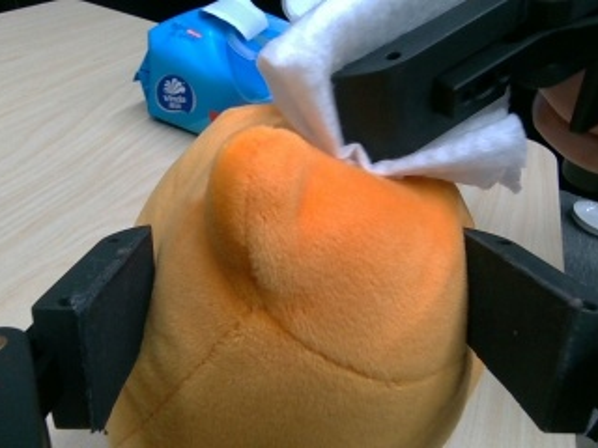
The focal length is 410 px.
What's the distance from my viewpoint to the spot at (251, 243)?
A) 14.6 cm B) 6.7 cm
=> B) 6.7 cm
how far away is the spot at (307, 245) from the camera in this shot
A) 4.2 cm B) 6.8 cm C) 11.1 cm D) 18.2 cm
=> B) 6.8 cm
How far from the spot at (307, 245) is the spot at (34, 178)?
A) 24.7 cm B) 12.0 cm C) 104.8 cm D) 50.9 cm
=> A) 24.7 cm
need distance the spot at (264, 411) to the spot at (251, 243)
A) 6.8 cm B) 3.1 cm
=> B) 3.1 cm
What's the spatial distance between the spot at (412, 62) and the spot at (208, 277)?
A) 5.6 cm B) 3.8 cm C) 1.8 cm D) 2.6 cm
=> A) 5.6 cm
